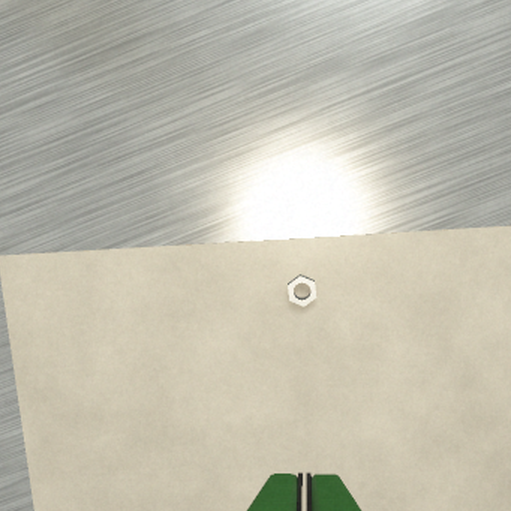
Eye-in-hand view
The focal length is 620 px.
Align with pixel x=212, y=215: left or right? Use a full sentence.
To line up with pixel x=212, y=215, the gripper must shift left.
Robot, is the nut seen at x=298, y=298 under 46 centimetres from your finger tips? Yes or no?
Yes
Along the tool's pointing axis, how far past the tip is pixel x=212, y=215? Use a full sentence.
Ignoring sideways offset, pixel x=212, y=215 is ahead of the fingertips along the gripper's pointing direction by 9.4 inches.
